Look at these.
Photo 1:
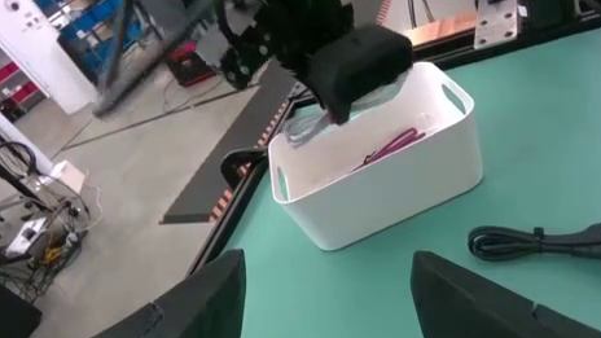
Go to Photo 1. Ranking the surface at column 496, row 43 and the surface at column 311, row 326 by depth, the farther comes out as the surface at column 496, row 43.
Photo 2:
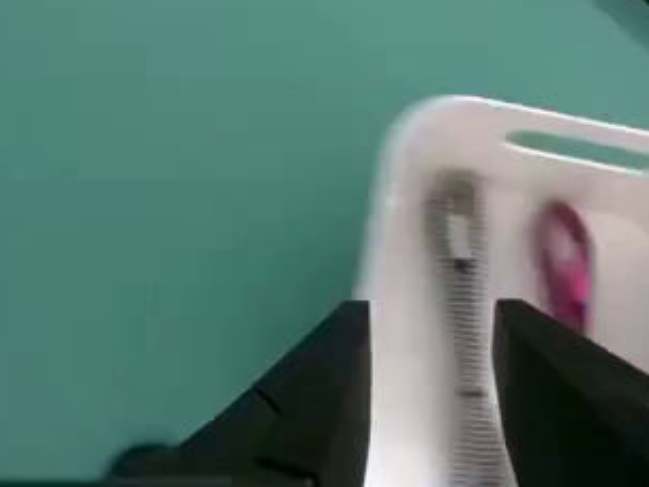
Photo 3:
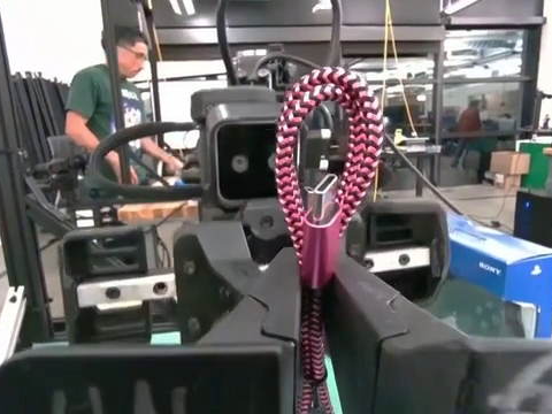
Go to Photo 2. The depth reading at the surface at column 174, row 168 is 30 cm.
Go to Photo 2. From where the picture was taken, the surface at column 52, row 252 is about 30 cm away.
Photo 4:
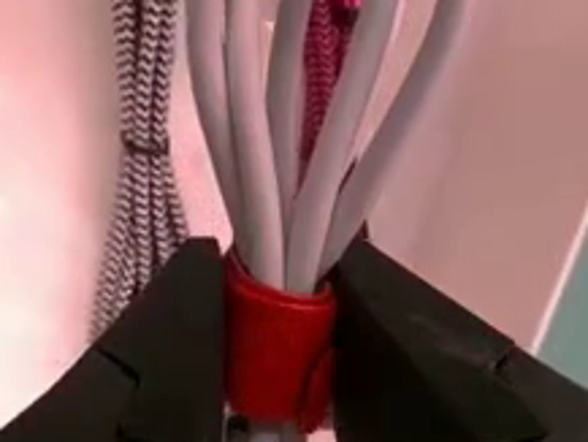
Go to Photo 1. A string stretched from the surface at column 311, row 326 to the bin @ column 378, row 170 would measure 15 cm.
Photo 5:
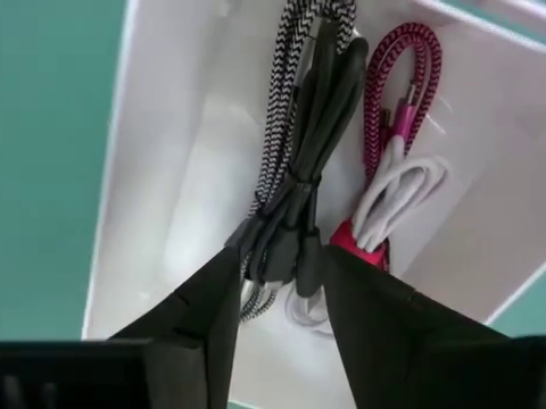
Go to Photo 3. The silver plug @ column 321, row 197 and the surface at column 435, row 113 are 511 cm apart.
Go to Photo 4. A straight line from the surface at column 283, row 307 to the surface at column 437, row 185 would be 13 cm long.
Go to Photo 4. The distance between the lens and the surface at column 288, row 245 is 10 cm.
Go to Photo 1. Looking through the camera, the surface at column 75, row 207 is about 310 cm away.
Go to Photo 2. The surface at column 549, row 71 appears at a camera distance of 30 cm.
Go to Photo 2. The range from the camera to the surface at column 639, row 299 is 28 cm.
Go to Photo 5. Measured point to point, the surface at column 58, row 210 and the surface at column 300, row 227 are 14 cm apart.
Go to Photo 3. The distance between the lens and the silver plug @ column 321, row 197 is 9 cm.
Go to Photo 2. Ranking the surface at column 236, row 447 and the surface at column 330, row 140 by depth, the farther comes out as the surface at column 330, row 140.
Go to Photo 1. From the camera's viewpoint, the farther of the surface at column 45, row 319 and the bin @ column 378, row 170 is the surface at column 45, row 319.
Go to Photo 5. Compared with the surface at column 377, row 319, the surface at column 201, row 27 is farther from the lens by 6 cm.
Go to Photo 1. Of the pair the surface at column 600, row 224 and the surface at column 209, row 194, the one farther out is the surface at column 209, row 194.
